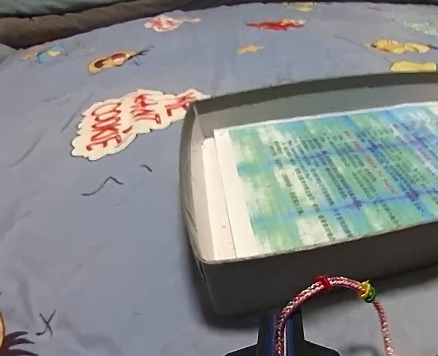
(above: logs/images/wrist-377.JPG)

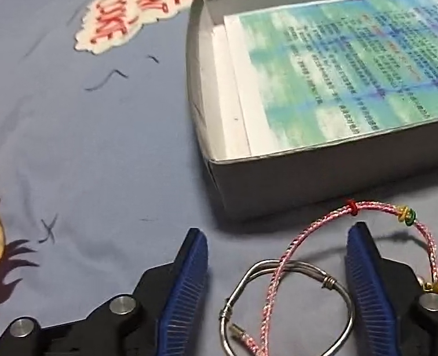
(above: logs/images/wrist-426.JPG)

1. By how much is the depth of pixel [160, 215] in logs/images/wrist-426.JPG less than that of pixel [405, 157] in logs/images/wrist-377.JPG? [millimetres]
80
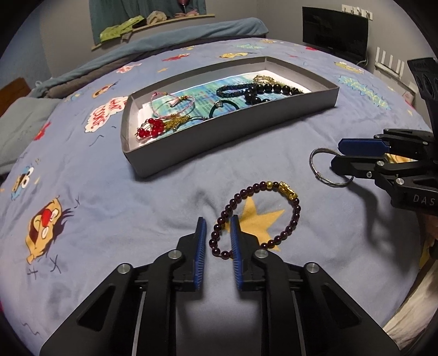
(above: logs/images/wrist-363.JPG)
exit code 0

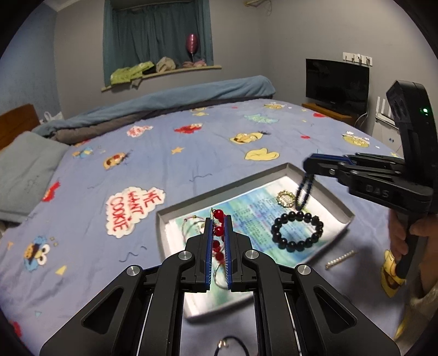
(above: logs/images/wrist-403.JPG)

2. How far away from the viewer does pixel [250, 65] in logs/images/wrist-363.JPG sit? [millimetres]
286
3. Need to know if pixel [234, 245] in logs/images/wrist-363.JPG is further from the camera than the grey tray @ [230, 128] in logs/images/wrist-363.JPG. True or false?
false
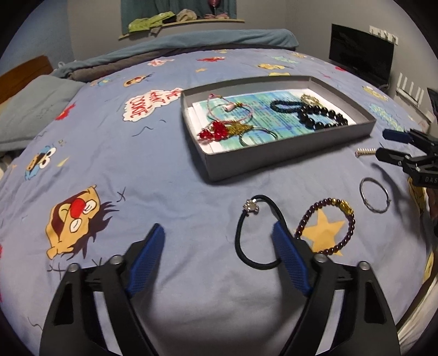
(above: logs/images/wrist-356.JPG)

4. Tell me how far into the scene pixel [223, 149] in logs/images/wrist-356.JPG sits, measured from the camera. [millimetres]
192
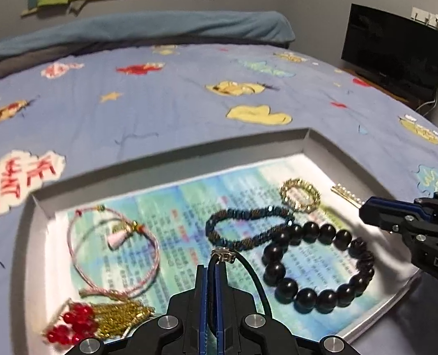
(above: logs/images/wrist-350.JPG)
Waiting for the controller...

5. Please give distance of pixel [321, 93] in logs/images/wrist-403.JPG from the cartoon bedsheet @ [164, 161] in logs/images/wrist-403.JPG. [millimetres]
1606
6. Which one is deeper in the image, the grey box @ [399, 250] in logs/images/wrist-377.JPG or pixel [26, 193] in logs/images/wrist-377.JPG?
pixel [26, 193] in logs/images/wrist-377.JPG
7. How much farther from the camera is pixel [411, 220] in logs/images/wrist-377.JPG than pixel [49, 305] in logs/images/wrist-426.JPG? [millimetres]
50
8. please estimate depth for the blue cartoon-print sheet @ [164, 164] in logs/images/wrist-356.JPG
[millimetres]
185
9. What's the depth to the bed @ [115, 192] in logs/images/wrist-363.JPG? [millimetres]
147
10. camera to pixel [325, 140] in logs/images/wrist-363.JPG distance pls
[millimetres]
152
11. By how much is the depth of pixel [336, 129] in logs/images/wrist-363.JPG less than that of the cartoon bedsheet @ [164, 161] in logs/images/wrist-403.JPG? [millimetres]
328
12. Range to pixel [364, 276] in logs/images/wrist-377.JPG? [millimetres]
147
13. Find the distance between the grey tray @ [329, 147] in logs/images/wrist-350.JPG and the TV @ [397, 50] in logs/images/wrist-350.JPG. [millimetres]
1404
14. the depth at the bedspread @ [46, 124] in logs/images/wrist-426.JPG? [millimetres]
224
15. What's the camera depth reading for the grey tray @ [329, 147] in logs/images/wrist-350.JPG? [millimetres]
251
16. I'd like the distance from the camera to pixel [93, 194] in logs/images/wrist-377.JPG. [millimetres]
259
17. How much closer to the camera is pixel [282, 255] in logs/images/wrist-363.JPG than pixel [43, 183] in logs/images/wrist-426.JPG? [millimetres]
92
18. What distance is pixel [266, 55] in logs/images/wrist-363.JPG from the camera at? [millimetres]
449
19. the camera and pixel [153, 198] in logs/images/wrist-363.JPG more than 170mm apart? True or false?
false
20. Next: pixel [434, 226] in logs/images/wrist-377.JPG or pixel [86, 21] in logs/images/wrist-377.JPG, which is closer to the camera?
pixel [434, 226] in logs/images/wrist-377.JPG
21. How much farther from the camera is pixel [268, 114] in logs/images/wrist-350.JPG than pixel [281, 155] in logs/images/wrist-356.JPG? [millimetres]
222
